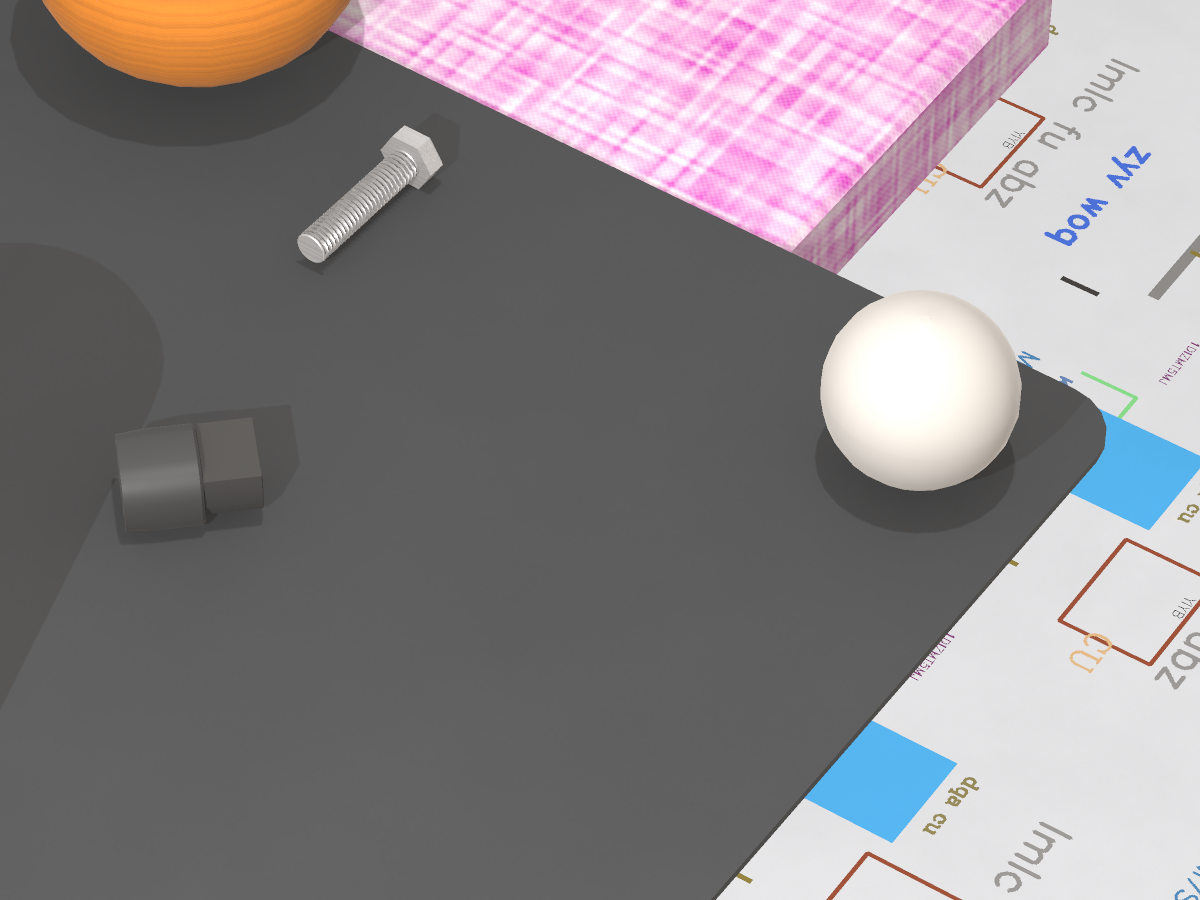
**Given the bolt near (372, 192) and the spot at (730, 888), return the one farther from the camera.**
the spot at (730, 888)

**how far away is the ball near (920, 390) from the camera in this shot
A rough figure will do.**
107cm

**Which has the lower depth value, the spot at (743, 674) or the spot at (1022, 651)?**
the spot at (743, 674)

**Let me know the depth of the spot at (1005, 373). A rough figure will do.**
108cm

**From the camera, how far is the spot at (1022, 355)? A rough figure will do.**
210cm

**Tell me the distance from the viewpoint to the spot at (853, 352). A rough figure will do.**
108cm

